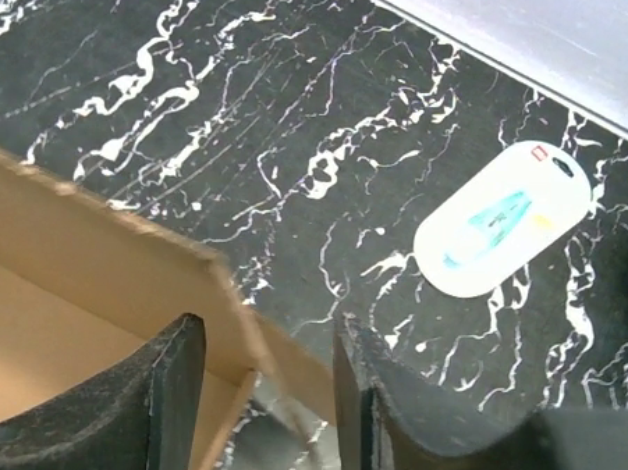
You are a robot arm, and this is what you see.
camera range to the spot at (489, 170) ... 48 cm.
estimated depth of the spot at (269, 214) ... 44 cm.
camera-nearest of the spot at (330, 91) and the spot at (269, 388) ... The spot at (269, 388).
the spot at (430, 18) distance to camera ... 55 cm.
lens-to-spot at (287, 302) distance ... 42 cm.
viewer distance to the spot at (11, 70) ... 47 cm.
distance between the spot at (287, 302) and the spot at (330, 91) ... 19 cm.
